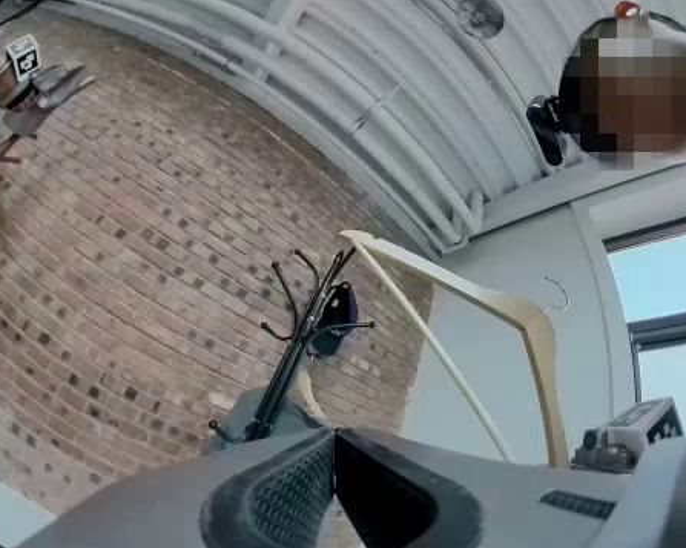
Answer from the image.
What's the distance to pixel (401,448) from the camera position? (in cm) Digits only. 8
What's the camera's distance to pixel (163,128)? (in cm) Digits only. 88
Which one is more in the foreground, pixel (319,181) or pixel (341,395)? pixel (341,395)
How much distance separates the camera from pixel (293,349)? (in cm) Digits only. 66
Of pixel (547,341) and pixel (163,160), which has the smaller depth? pixel (547,341)
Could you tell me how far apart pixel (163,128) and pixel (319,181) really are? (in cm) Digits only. 87
